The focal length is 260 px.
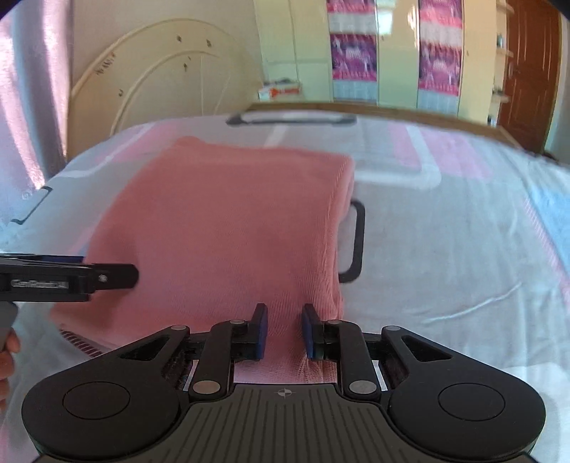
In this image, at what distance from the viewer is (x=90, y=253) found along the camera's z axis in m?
0.17

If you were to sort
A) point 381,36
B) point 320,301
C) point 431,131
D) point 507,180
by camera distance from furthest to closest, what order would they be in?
point 381,36
point 431,131
point 507,180
point 320,301

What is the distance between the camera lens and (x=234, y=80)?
60.39 inches

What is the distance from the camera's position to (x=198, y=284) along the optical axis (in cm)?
15.7

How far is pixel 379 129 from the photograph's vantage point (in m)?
0.37

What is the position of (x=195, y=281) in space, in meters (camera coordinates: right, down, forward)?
(-0.055, 0.022, 0.158)

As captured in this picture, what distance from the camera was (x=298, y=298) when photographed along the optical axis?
0.474 ft

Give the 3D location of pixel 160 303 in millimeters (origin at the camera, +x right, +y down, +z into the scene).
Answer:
(-79, 36, 152)

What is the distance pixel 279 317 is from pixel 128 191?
18.6 cm

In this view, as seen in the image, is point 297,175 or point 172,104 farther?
point 172,104

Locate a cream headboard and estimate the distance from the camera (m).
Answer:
(171, 82), 0.985 m

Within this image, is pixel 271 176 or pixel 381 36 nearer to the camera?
pixel 271 176

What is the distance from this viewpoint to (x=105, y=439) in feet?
0.11

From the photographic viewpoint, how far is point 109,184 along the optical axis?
337mm

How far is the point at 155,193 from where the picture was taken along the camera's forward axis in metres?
0.21

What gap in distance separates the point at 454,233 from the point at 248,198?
18.4 centimetres

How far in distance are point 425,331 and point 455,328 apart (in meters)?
0.02

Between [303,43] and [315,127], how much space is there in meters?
2.09
